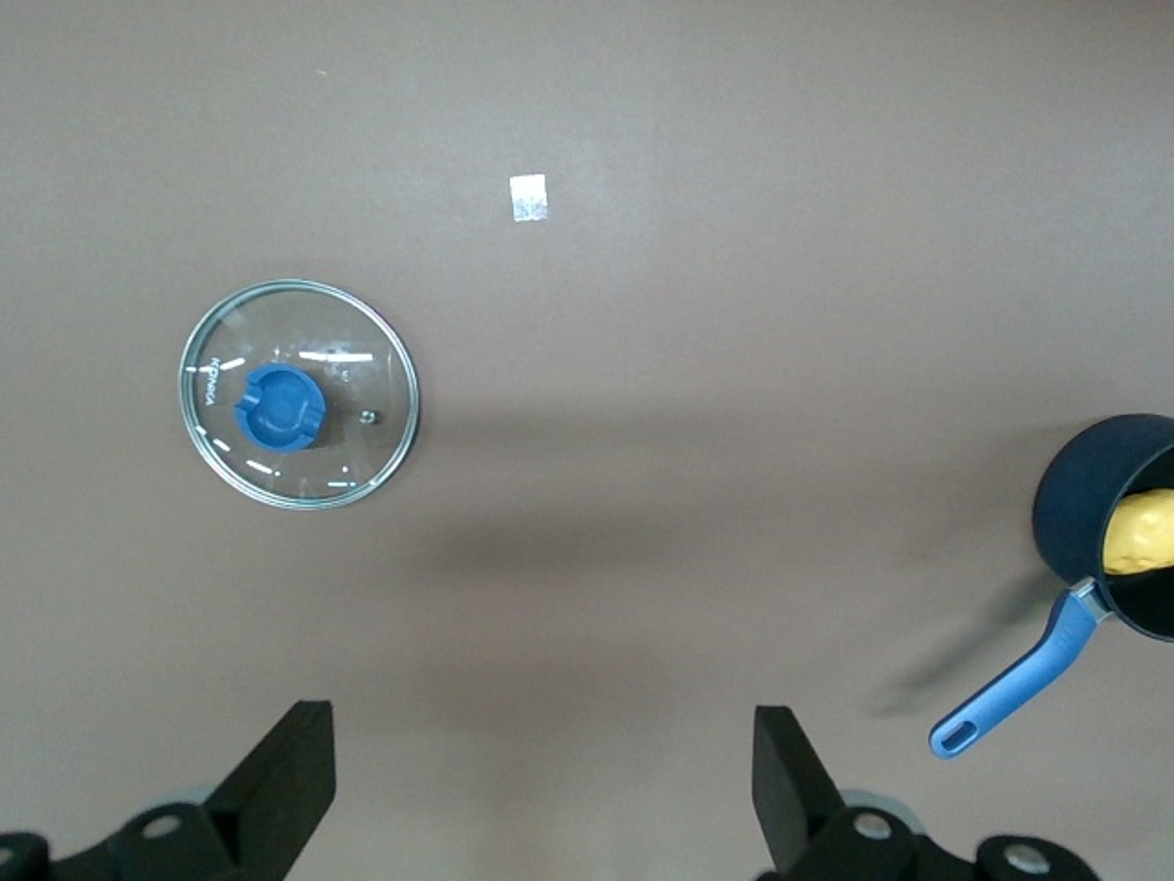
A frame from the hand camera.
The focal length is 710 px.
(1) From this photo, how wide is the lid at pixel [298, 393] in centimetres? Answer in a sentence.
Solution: The estimated width of the lid at pixel [298, 393] is 17.5 cm.
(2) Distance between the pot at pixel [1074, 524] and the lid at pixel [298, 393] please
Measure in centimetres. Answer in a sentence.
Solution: The real-world distance between the pot at pixel [1074, 524] and the lid at pixel [298, 393] is approximately 59.1 cm.
